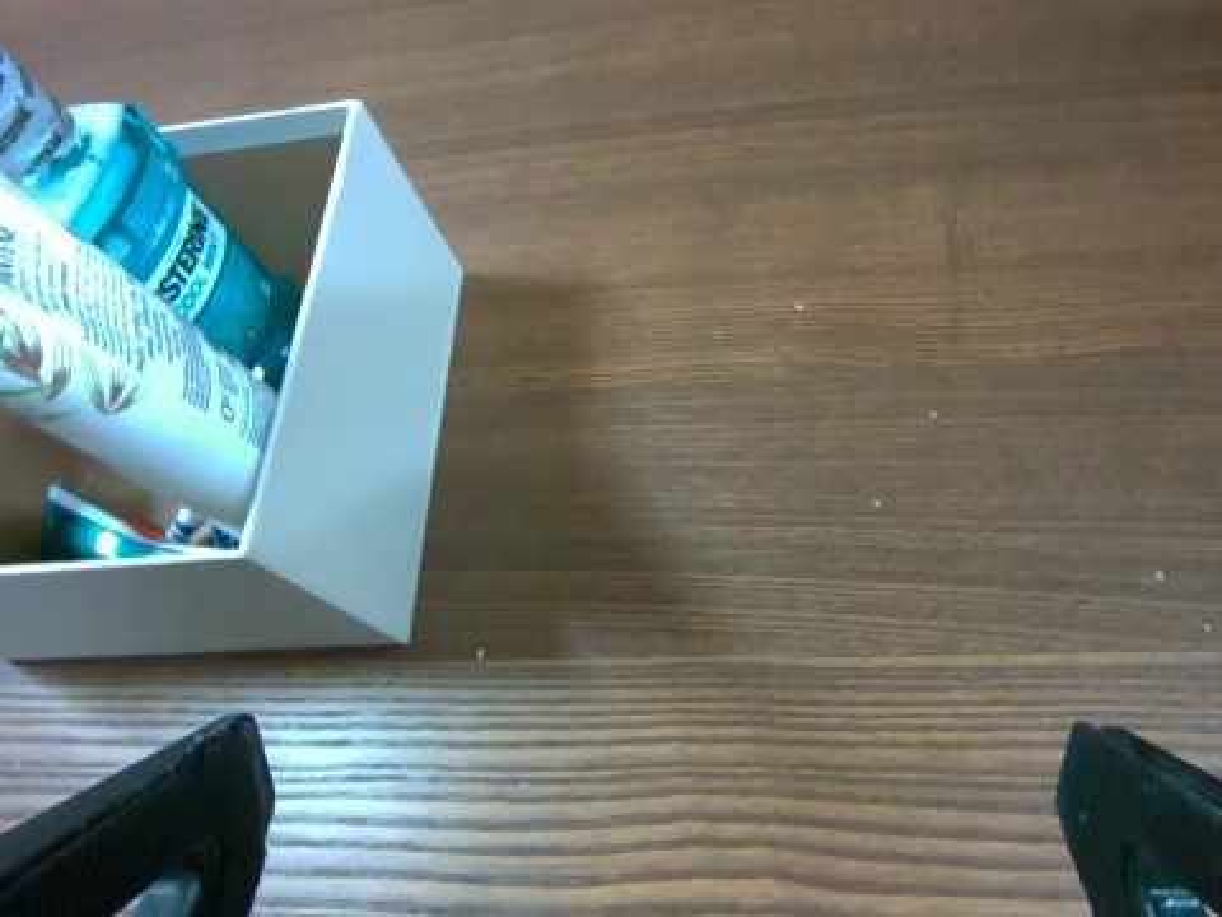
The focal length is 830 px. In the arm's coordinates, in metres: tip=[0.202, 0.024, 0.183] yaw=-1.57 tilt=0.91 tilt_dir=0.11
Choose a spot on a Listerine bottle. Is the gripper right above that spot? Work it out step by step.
Listerine bottle: at (90, 156)
Where the gripper would land: (768, 837)
Offset right in the image ≈ -0.208 m
Offset up in the image ≈ 0.197 m
Image right, in the arm's axes = (cos(yaw), sin(yaw)) = (cos(-1.57), sin(-1.57)) = (0.001, -1.000)
Image up, in the arm's axes = (-sin(yaw), cos(yaw)) = (1.000, 0.001)
Move = offset right * image right + offset up * image up = -0.208 * (0.001, -1.000) + 0.197 * (1.000, 0.001) = (0.197, 0.208) m
Target = tip + move = (0.202, 0.024) + (0.197, 0.208) = (0.399, 0.232) m
Distance to move = sqrt(0.197^2 + 0.208^2) = 0.286 m
Lined up (within 0.02 m)? 0.286 >= 0.02, so no
